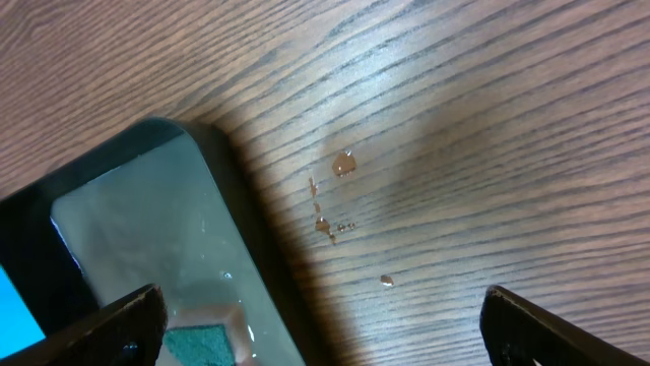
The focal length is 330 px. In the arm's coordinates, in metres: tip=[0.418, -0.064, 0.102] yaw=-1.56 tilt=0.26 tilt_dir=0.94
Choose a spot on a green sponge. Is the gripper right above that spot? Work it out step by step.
Green sponge: at (197, 345)
Where the gripper would land: (361, 192)
Gap right in the picture ≈ -0.102 m
Gap up in the picture ≈ -0.105 m
Picture right, in the arm's axes = (cos(yaw), sin(yaw)) = (cos(-1.56), sin(-1.56)) = (0.011, -1.000)
Picture up, in the arm's axes = (-sin(yaw), cos(yaw)) = (1.000, 0.011)
Move = gap right × picture right + gap up × picture up = -0.102 × (0.011, -1.000) + (-0.105) × (1.000, 0.011) = (-0.106, 0.101) m
New position = tip + move = (0.418, -0.064) + (-0.106, 0.101) = (0.312, 0.037) m
Distance to move = √((-0.106)² + 0.101²) = 0.146 m
Lined up (within 0.02 m)? 0.146 ≥ 0.02, so no
